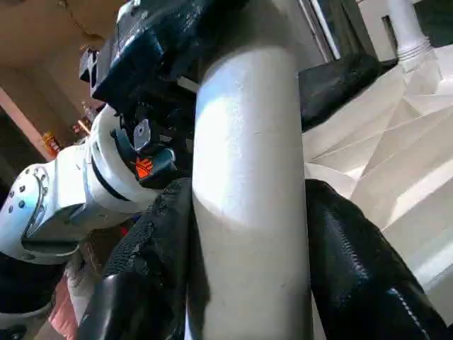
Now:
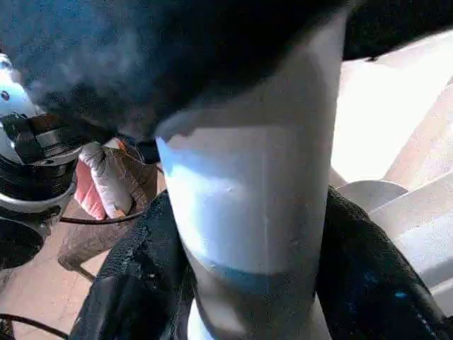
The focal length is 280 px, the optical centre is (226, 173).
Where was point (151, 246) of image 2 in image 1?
on the gripper
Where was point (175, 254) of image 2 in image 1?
on the gripper
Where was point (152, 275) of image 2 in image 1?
on the gripper
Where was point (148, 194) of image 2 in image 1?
hidden
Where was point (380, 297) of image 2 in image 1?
on the gripper
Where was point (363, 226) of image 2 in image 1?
on the gripper
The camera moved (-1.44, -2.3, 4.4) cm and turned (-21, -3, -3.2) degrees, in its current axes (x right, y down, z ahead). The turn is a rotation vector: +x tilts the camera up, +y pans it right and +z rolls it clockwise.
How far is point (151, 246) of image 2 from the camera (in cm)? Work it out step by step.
In image 1: it moves with the camera, so can't triangulate
Estimated depth ~ 6.8 cm
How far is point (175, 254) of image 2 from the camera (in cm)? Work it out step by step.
In image 1: it moves with the camera, so can't triangulate
Estimated depth ~ 7.1 cm
